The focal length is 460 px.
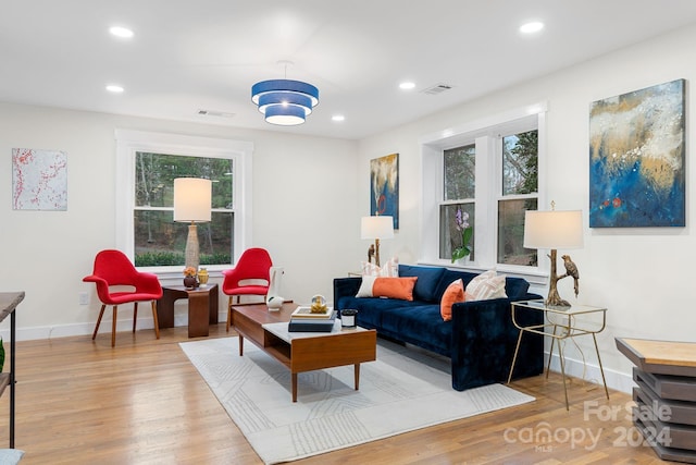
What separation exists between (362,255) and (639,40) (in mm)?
4133

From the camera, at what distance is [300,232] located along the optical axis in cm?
635

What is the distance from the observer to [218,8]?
2.76m

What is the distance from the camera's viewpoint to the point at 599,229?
3.46m

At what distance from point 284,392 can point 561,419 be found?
179 centimetres

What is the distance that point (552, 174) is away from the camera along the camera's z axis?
3.83 m

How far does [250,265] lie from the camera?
5660mm

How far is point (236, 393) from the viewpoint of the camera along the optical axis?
126 inches

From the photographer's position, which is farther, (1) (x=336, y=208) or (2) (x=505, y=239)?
(1) (x=336, y=208)

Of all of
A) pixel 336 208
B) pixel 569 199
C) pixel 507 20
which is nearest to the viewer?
pixel 507 20

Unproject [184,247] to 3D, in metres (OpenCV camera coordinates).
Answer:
(-2.07, 0.19, 5.80)

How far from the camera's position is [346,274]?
6.63 metres

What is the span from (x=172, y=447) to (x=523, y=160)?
12.1 ft

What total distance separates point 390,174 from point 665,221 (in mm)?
3311

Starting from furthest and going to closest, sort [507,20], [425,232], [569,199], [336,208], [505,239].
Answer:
[336,208]
[425,232]
[505,239]
[569,199]
[507,20]

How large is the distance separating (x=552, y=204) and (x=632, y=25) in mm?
1329

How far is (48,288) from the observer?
16.2 feet

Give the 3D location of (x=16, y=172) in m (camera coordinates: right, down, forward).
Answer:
(-3.46, -0.63, 4.80)

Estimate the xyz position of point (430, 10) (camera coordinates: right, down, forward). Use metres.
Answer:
(0.50, -1.36, 2.80)

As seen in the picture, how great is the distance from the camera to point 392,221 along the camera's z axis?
534 centimetres

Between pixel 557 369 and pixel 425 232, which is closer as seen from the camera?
pixel 557 369

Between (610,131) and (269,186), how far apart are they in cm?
407

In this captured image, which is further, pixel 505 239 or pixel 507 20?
pixel 505 239
